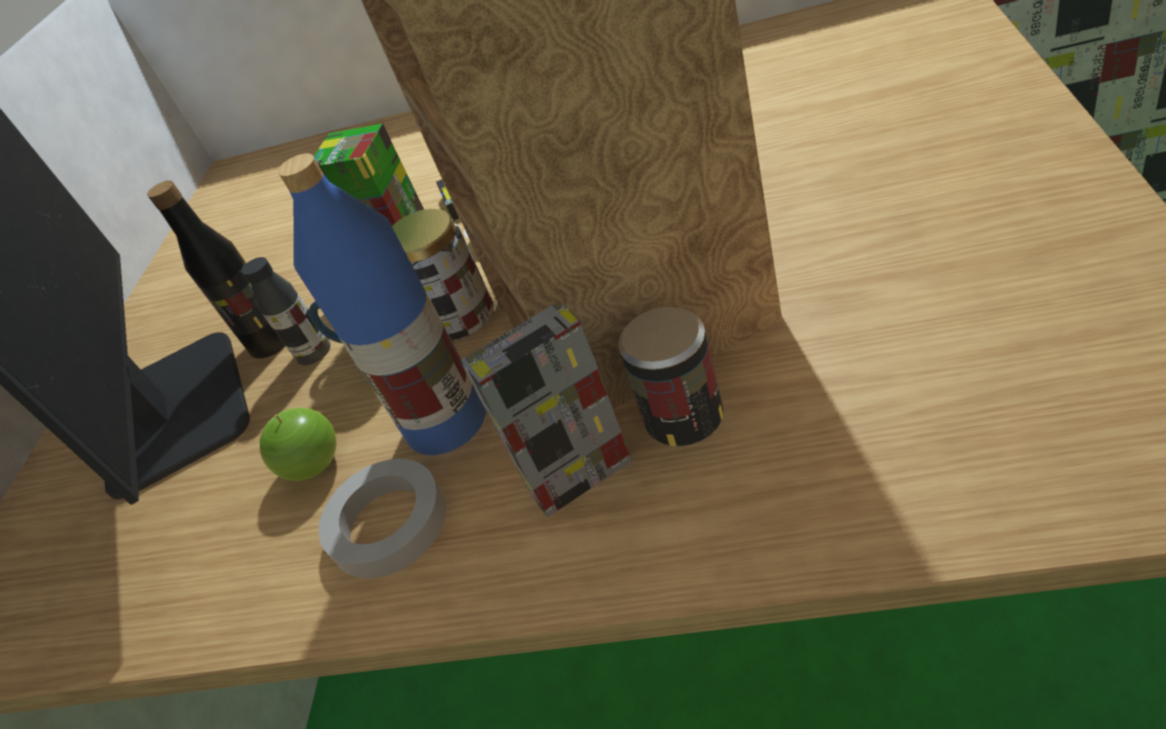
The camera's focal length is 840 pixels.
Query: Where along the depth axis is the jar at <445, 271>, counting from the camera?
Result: 35.0 inches
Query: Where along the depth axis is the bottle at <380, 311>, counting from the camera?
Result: 28.0 inches
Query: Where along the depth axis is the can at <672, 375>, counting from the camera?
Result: 27.2 inches
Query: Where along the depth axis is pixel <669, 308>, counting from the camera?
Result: 28.6 inches
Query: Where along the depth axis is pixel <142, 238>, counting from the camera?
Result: 50.9 inches
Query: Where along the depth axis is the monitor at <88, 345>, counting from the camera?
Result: 33.2 inches
